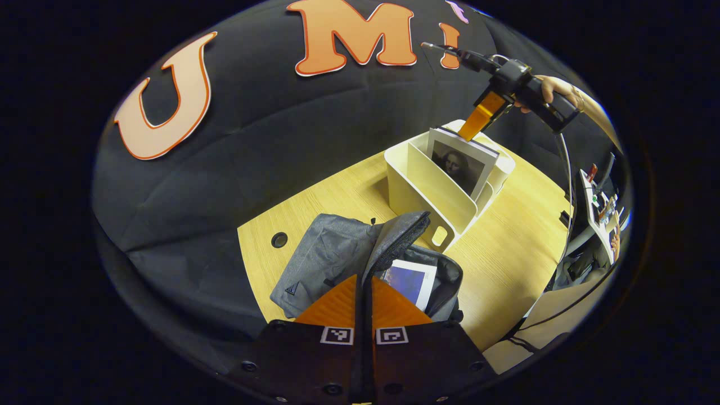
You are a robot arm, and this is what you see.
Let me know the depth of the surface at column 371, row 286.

Around 11.8 cm.

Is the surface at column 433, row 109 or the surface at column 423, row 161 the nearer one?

The surface at column 423, row 161.

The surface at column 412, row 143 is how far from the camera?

Around 41.7 cm.

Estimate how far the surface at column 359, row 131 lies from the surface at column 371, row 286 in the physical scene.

Around 51.6 cm.

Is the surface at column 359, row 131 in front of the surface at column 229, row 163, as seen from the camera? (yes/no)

No.

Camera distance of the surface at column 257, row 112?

Around 28.9 cm.

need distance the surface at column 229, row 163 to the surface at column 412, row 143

Around 45.4 cm.

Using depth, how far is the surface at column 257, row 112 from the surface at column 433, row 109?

Around 66.3 cm.

